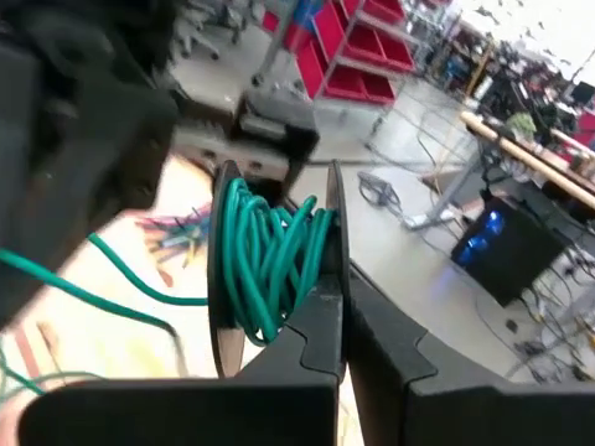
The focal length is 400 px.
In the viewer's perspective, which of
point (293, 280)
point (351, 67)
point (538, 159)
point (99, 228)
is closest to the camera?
point (293, 280)

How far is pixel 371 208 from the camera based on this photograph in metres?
2.558

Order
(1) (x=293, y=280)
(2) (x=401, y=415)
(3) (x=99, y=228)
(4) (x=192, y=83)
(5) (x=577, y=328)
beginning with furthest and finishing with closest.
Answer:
1. (4) (x=192, y=83)
2. (5) (x=577, y=328)
3. (3) (x=99, y=228)
4. (1) (x=293, y=280)
5. (2) (x=401, y=415)

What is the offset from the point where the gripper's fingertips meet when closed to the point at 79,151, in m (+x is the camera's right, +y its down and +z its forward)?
(-0.079, -0.041, 0.014)

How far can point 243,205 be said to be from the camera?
0.385 ft

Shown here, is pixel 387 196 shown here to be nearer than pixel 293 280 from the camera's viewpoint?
No

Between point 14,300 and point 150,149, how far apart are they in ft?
0.212

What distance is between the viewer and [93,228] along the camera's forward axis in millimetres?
143

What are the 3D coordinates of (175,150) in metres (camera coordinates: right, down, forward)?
(-0.048, -0.029, 0.159)

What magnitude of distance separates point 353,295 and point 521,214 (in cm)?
244.5

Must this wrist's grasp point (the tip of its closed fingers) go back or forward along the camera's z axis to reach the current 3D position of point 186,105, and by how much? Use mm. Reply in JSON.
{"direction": "forward", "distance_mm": 47}

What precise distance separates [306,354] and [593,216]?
8.150 feet

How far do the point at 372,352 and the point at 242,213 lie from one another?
5.8 cm

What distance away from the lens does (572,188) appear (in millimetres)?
1905

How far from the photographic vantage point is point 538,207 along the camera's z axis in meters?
2.210

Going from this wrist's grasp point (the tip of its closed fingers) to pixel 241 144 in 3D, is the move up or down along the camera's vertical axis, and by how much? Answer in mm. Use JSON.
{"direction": "up", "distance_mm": 52}

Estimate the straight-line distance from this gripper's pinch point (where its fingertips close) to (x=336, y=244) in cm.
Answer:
1.3

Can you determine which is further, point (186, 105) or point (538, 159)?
point (538, 159)

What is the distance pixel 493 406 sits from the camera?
0.037 metres

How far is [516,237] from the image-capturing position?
222.6cm

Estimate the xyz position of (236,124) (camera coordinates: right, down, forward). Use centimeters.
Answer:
(-2.5, -4.0, 16.5)

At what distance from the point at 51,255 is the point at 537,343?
2485 millimetres

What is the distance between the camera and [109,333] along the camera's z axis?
13.24 inches

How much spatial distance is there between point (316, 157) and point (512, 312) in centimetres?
157.5

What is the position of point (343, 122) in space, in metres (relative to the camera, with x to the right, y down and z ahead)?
(0.440, -0.952, 3.784)

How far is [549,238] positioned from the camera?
2114mm
